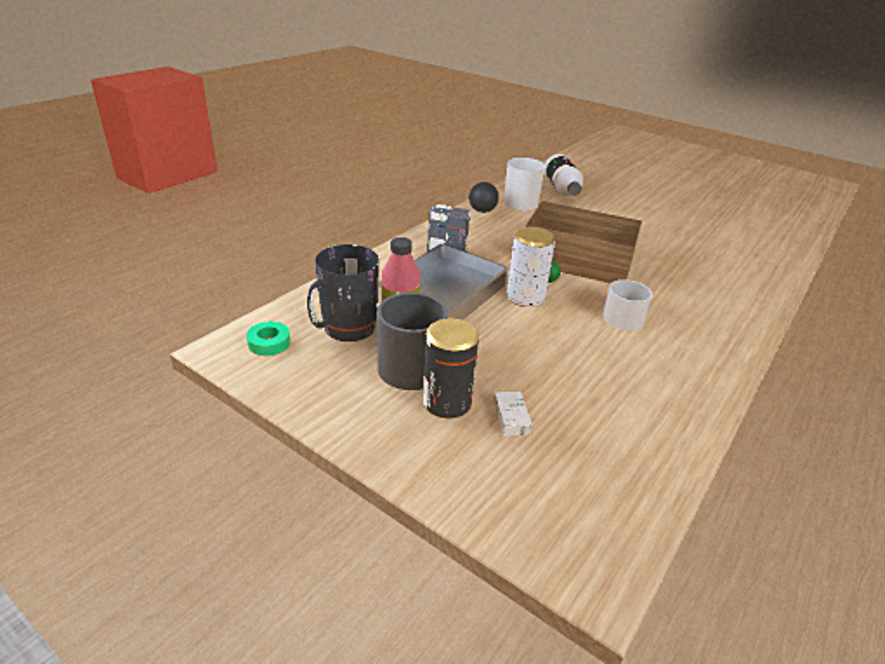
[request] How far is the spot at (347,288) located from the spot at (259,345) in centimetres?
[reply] 15.4 cm
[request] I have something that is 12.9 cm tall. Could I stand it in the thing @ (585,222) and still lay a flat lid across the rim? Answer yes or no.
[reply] No
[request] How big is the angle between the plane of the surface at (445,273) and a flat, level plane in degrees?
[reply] 0 deg
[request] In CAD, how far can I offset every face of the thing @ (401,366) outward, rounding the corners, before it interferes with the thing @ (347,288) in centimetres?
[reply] 4.5 cm
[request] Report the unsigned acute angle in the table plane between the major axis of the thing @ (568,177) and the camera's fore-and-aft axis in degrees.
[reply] 11 deg
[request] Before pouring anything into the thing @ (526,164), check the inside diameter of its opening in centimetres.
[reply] 7.9 cm
